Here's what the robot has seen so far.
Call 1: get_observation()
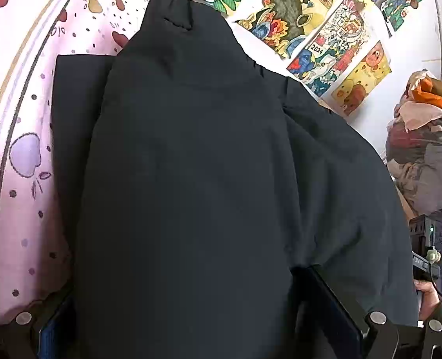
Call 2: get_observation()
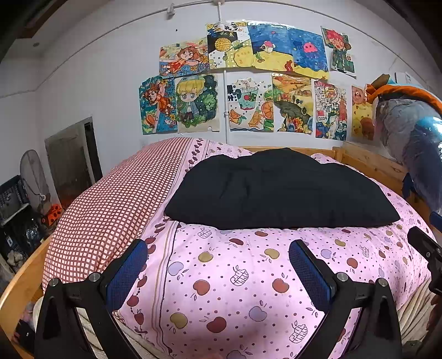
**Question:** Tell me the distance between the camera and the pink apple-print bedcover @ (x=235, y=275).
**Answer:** 17.8 centimetres.

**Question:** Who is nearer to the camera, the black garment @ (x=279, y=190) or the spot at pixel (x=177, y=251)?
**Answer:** The spot at pixel (x=177, y=251).

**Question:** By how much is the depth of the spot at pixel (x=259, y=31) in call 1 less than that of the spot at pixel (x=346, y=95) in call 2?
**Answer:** 16.7 centimetres.

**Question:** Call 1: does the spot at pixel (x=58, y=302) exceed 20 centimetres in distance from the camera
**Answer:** Nope.

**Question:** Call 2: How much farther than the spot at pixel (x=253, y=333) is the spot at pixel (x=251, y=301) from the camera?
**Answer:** 2.6 centimetres.

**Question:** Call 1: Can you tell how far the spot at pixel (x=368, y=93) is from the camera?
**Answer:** 97.9 centimetres.

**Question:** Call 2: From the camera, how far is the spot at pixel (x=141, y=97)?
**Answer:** 87.8 centimetres.

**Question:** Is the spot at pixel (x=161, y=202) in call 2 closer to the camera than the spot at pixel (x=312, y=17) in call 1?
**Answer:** Yep.

